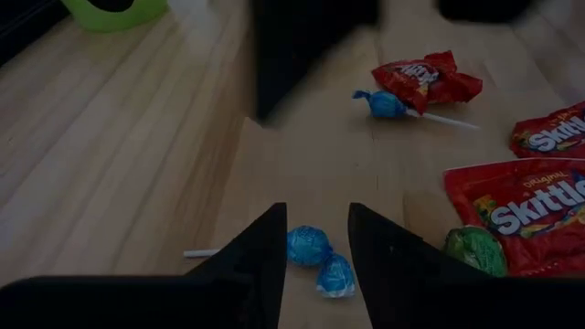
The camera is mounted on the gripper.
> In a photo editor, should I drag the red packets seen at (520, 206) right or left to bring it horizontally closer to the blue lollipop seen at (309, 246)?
Left
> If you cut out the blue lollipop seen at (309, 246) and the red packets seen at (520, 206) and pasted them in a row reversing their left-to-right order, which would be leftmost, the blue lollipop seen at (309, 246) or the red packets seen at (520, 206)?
The red packets
